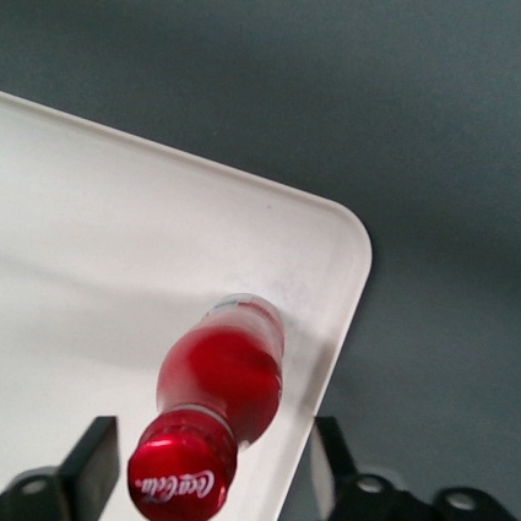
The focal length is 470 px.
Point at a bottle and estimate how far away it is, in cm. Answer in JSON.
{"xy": [221, 376], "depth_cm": 17.2}
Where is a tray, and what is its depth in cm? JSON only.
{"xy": [32, 249], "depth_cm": 31.6}
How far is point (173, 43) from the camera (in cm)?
30.3
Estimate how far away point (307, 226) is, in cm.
30.3
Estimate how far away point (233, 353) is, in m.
0.181
